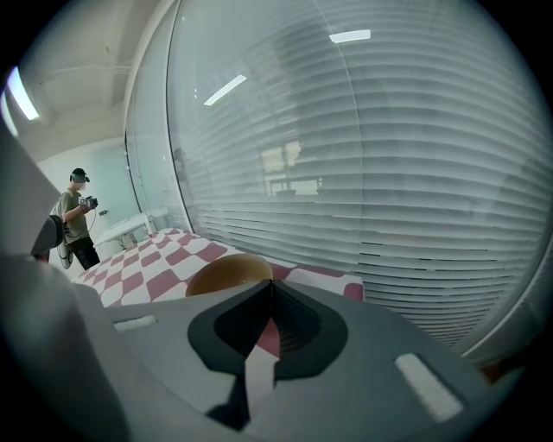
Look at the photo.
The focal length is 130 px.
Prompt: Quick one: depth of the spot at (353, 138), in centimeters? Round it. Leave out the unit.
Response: 13

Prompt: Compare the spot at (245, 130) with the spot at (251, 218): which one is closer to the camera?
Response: spot at (245, 130)

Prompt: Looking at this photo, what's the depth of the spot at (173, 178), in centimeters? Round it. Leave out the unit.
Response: 39

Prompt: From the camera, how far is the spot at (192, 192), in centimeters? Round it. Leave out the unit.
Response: 39

